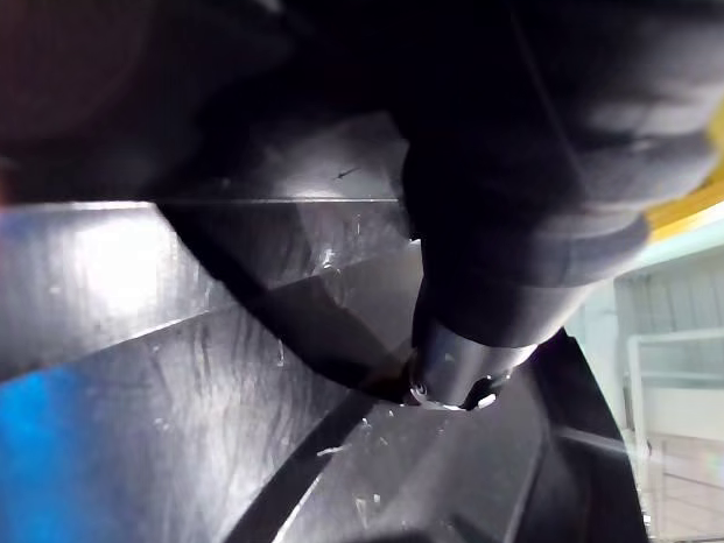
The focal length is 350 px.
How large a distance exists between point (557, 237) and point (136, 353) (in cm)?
11.8

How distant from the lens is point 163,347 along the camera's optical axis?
0.315 ft

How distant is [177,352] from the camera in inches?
3.91

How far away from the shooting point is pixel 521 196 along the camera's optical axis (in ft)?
0.259

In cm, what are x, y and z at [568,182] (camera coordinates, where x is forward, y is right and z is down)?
(9.2, 5.4, -2.3)

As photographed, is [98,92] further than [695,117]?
Yes

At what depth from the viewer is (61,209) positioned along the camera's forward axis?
0.322 feet

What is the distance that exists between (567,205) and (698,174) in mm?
56

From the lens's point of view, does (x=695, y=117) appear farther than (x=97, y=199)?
No

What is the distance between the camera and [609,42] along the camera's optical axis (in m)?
0.068

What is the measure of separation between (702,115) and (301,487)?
12.7cm

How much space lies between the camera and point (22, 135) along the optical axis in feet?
0.331

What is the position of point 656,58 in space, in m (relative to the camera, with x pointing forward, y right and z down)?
(0.067, 0.056, -0.041)

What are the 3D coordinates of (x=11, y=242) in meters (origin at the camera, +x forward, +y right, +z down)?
(0.086, -0.084, -0.007)

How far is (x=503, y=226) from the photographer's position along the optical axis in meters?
0.087

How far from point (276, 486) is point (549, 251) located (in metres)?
0.100

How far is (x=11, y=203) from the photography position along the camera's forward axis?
9.3cm

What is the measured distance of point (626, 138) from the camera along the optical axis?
0.257 feet

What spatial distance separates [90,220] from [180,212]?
0.027 metres
